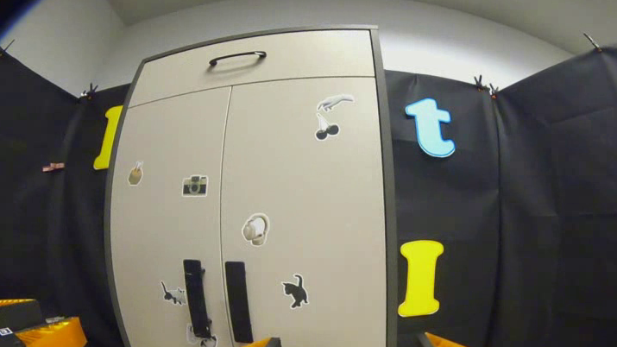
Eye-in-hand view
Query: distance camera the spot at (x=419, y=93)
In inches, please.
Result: 44.8 in
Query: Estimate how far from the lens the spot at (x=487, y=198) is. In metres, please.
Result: 0.928 m
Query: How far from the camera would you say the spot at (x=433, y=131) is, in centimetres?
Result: 106.2 cm
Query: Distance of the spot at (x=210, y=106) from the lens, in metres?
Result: 0.482 m
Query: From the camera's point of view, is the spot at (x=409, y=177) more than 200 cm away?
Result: no
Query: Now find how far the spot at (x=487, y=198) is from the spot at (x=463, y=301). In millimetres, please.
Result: 503 mm
